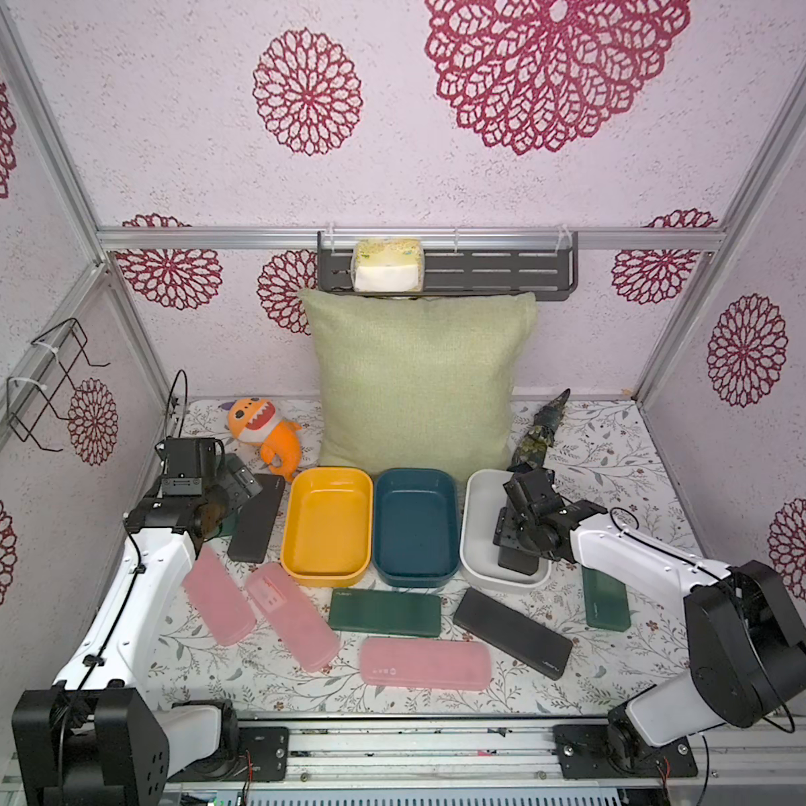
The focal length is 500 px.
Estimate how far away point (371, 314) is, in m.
0.890
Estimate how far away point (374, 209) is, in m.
0.927
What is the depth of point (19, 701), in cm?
39.8
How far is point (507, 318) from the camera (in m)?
0.873
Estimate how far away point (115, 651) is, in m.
0.434
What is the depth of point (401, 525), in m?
1.003
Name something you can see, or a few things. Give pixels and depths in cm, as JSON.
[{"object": "dark green pencil case front", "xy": [408, 612], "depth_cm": 89.5}, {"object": "tissue pack on shelf", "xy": [379, 266], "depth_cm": 92.2}]
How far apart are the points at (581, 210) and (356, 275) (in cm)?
43.9
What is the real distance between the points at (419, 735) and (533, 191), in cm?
94.8
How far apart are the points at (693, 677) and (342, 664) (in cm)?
53.1
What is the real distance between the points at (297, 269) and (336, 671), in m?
0.766
